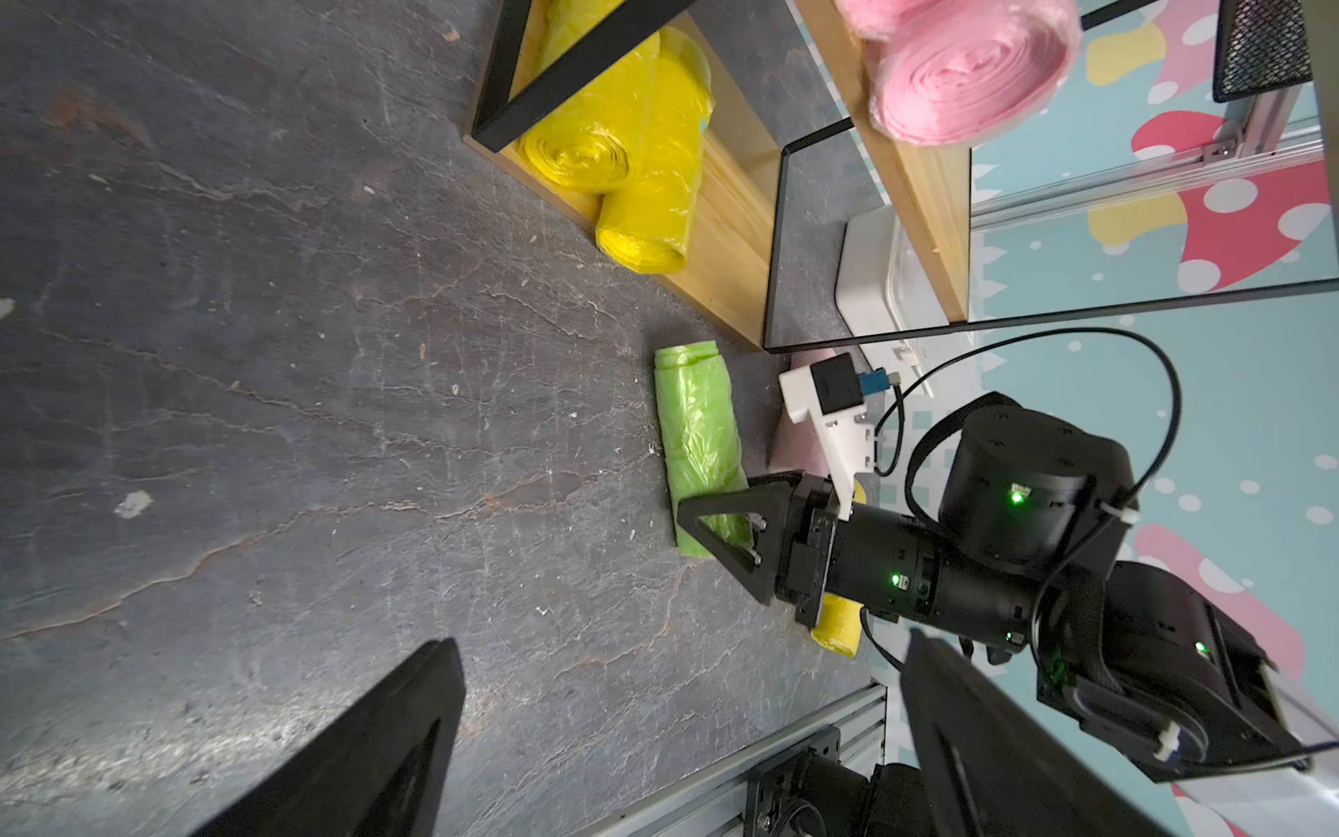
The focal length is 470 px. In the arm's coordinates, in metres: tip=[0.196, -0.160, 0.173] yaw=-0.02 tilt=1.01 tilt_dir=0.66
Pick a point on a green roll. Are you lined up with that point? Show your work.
Green roll: pixel (699, 431)
Where the gripper would land, going straight down: (378, 559)
Error right in the image ≈ 0.177 m
Error up in the image ≈ 0.054 m
Image right, in the arm's axes = (cos(yaw), sin(yaw)) = (cos(-0.02), sin(-0.02)) = (1.000, -0.020)
Image up, in the arm's axes = (-sin(yaw), cos(yaw)) = (0.020, 1.000)
Move = error right × image right + error up × image up = 0.177 × (1.000, -0.020) + 0.054 × (0.020, 1.000) = (0.178, 0.050) m
New position = tip + move = (0.196, -0.160) + (0.178, 0.050) = (0.374, -0.110) m
Length of the move = √(0.178² + 0.050²) = 0.185 m
Lined up (within 0.02 m)? 0.185 ≥ 0.02, so no
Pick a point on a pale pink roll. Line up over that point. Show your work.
Pale pink roll: pixel (973, 62)
Where the gripper would land, going straight down: (378, 559)
Error right in the image ≈ 0.101 m
Error up in the image ≈ 0.162 m
Image right, in the arm's axes = (cos(yaw), sin(yaw)) = (cos(-0.02), sin(-0.02)) = (1.000, -0.020)
Image up, in the arm's axes = (-sin(yaw), cos(yaw)) = (0.020, 1.000)
Move = error right × image right + error up × image up = 0.101 × (1.000, -0.020) + 0.162 × (0.020, 1.000) = (0.104, 0.160) m
New position = tip + move = (0.196, -0.160) + (0.104, 0.160) = (0.300, 0.000) m
Length of the move = √(0.104² + 0.160²) = 0.191 m
Lined up already (within 0.02 m)? 0.191 ≥ 0.02, so no
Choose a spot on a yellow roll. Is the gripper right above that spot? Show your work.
Yellow roll: pixel (644, 224)
Where the gripper would land, going straight down: (378, 559)
Error right in the image ≈ 0.109 m
Error up in the image ≈ 0.160 m
Image right, in the arm's axes = (cos(yaw), sin(yaw)) = (cos(-0.02), sin(-0.02)) = (1.000, -0.020)
Image up, in the arm's axes = (-sin(yaw), cos(yaw)) = (0.020, 1.000)
Move = error right × image right + error up × image up = 0.109 × (1.000, -0.020) + 0.160 × (0.020, 1.000) = (0.112, 0.158) m
New position = tip + move = (0.196, -0.160) + (0.112, 0.158) = (0.308, -0.002) m
Length of the move = √(0.112² + 0.158²) = 0.194 m
Lined up (within 0.02 m)? 0.194 ≥ 0.02, so no
